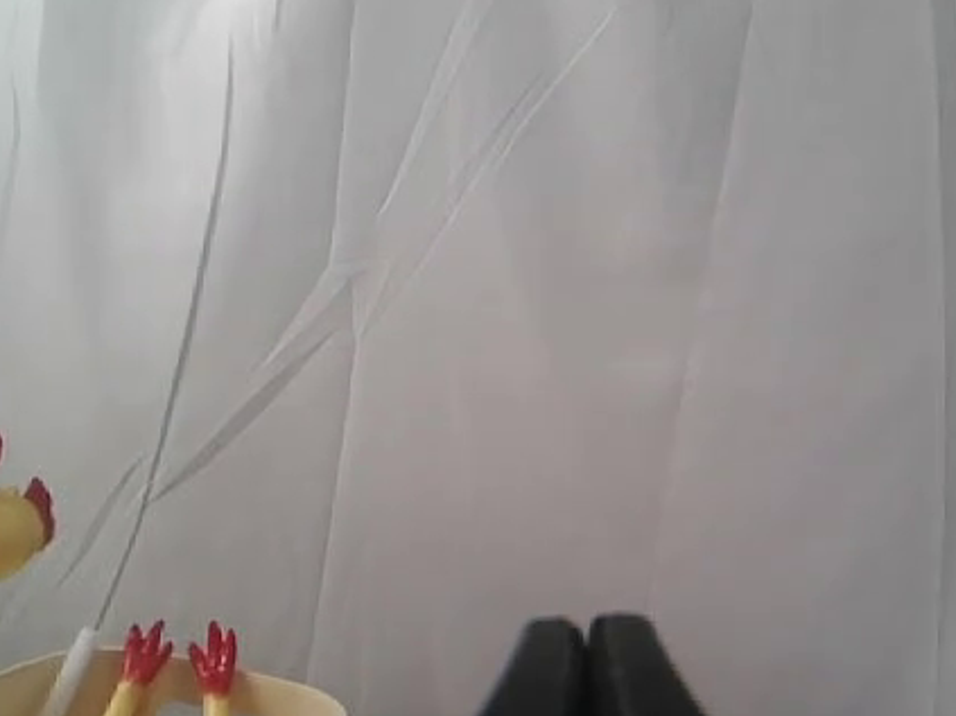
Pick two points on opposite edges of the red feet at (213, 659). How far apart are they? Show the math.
True size ~ 4.4 cm
Edge pixels: (213, 622), (213, 694)
Size in pixels = 694 - 622 = 72 px
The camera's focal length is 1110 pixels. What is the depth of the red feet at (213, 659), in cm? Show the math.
Depth = focal length * true size / size in pixels = 1110 * 4.4 / 72 = 67.8 cm
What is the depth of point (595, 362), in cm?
80.9
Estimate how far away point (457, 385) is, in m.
0.827
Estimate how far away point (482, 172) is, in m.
0.811
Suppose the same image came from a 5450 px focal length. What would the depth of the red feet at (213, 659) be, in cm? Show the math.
Depth = focal length * true size / size in pixels = 5450 * 4.4 / 72 = 333.1 cm
